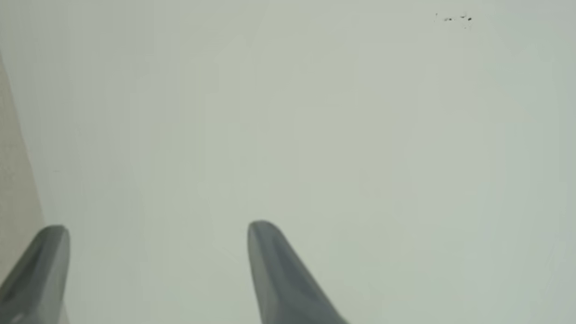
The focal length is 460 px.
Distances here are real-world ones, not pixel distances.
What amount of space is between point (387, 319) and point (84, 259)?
22.87 inches

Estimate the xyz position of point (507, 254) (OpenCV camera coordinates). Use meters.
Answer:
(0.378, 0.166, 0.888)

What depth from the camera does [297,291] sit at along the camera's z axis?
8.6 cm

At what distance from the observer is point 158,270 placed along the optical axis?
0.759m

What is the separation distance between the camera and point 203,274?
0.784 metres

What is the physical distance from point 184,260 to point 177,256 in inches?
0.56

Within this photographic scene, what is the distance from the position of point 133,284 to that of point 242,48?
1.483 feet

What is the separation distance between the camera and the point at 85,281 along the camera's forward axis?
2.427 feet

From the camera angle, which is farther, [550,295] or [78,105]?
[550,295]

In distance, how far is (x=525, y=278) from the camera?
3.046 ft

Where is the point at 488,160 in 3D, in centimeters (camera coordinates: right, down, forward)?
(29.6, 0.0, 77.7)

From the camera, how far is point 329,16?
1.998 feet

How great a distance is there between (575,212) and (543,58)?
30.7 cm

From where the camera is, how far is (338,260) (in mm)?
826

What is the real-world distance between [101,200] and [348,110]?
39.0cm

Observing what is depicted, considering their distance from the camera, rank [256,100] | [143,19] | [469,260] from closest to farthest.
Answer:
[143,19] → [256,100] → [469,260]

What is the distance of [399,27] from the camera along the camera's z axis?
2.093ft

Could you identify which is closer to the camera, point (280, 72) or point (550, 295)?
point (280, 72)

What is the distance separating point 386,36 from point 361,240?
342 mm

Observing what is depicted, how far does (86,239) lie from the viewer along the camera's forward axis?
697mm

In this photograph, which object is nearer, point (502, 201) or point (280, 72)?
point (280, 72)

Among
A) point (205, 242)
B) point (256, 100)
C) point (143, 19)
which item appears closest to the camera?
point (143, 19)

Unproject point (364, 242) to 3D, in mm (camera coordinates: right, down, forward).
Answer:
(126, 139, 817)
